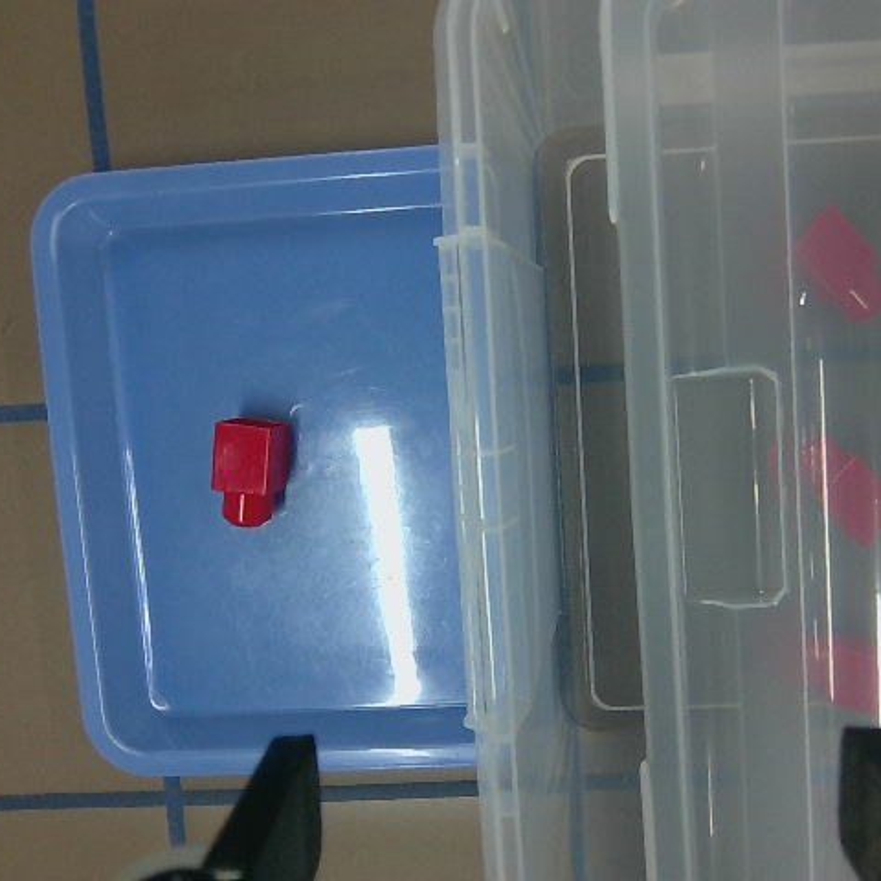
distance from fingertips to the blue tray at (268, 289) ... 0.379 m
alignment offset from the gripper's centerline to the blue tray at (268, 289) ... left by 0.147 m, up by 0.110 m
